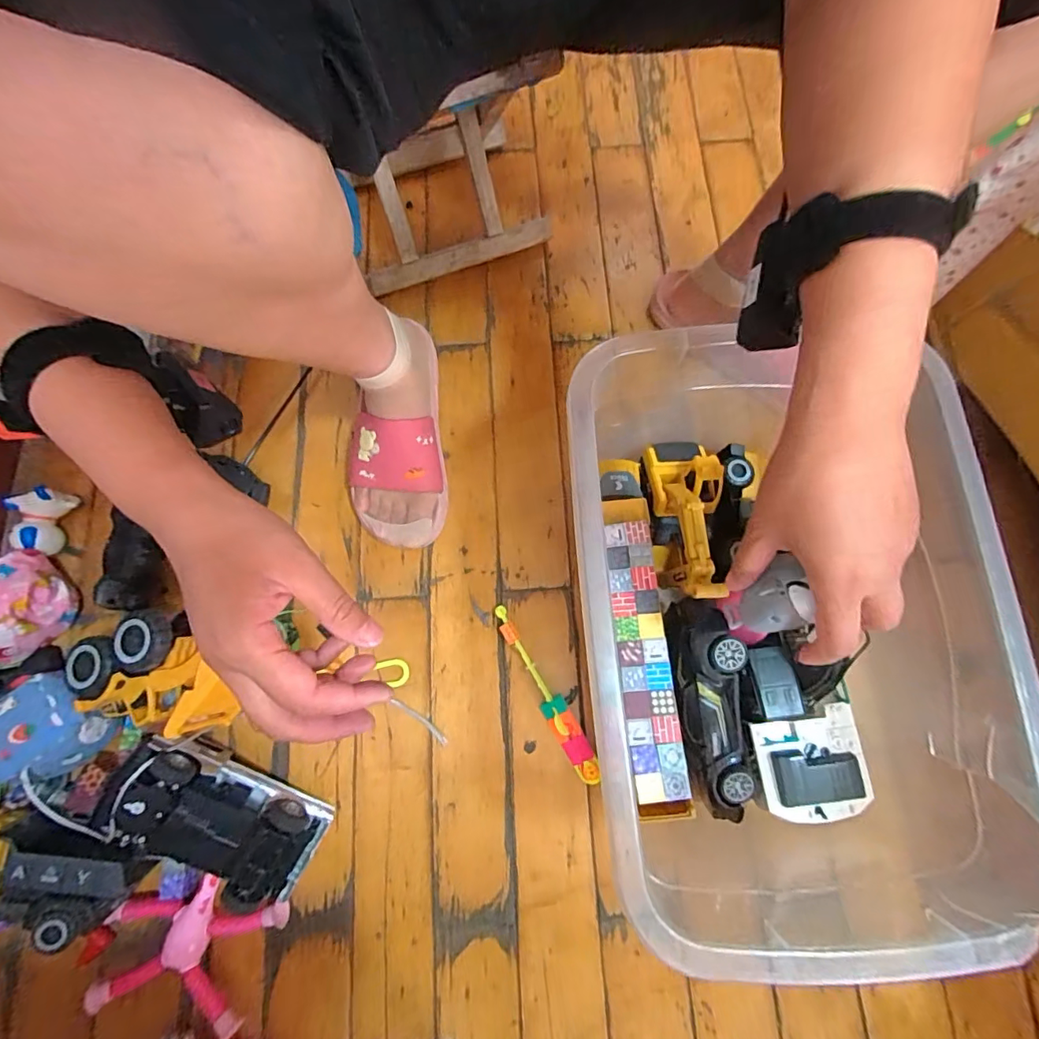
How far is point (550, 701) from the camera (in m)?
0.494
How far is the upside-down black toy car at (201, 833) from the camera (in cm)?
44.7
